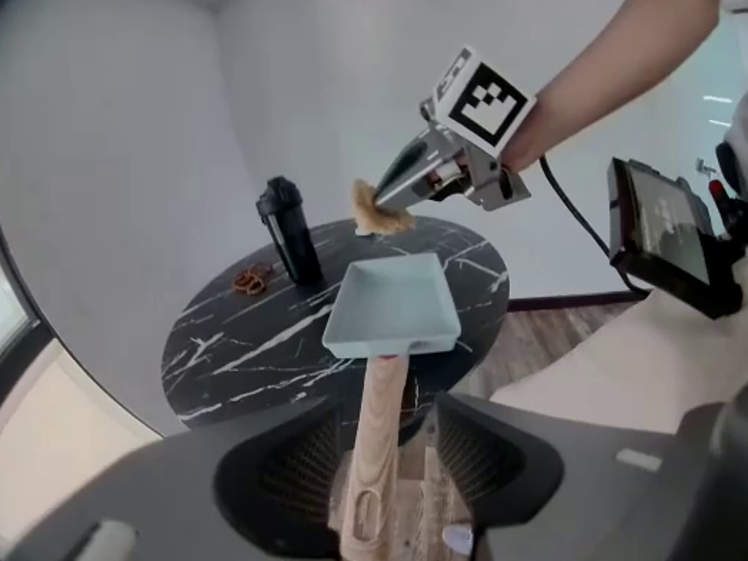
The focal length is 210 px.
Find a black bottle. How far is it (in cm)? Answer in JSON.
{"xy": [286, 230], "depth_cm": 37.7}
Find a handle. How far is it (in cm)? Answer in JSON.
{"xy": [377, 453], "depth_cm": 14.7}
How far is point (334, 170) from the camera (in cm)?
91.0
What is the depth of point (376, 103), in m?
0.730
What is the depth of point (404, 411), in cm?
19.7
